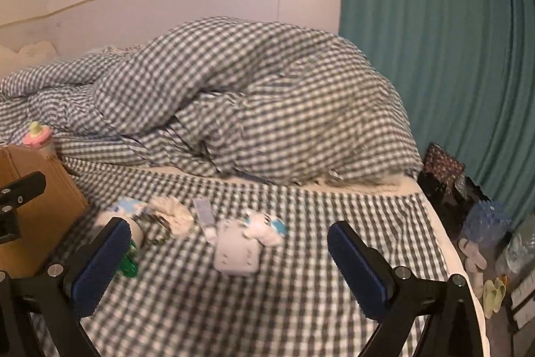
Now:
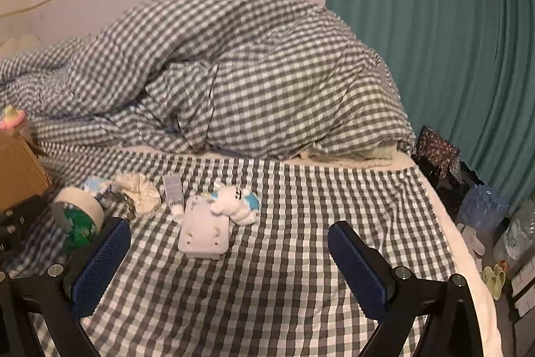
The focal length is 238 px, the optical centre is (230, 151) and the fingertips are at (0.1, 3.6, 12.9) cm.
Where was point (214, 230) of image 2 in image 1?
[246, 252]
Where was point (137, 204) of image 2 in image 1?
[173, 226]
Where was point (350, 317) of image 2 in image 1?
[359, 324]
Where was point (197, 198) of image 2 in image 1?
[229, 222]
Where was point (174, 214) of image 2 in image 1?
[208, 236]
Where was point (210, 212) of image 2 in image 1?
[241, 236]
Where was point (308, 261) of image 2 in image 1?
[325, 277]
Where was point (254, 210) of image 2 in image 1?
[280, 233]
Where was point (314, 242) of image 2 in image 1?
[329, 261]
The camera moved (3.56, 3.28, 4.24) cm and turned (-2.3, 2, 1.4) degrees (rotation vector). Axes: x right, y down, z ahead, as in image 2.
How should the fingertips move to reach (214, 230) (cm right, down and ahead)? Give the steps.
In image 1: (246, 252)
Lens distortion: small
With the camera's turn undone = (246, 252) rotated by (2.3, -2, -1.4) degrees = (240, 240)
Disparity in x = 240 - 214 = 26 px
Pixels from centre = 240 - 230 = 10 px
Depth = (focal length · move right - pixels from centre · move ahead) / disparity = (238 · 3.56 - 10 · 4.24) / 26 = (847.28 - 42.4) / 26 = 804.88 / 26 = 31.0 cm
Right of the camera ≈ -2.3 cm
Down from the camera ≈ 10.6 cm
Offset = (right, down, depth) - fingertips = (-2.3, 10.6, 31.0) - (0.1, 3.6, 12.9) = (-2.4, 7.0, 18.1) cm
Would closing now pinch that exact spot? no
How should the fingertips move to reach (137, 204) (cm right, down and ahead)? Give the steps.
In image 1: (173, 226)
Lens distortion: too large to triangulate
Depth ≈ 34.3 cm
Right of the camera ≈ -14.5 cm
Down from the camera ≈ 8.1 cm
Offset = (right, down, depth) - fingertips = (-14.5, 8.1, 34.3) - (0.1, 3.6, 12.9) = (-14.6, 4.5, 21.4) cm
Would closing now pinch that exact spot? no
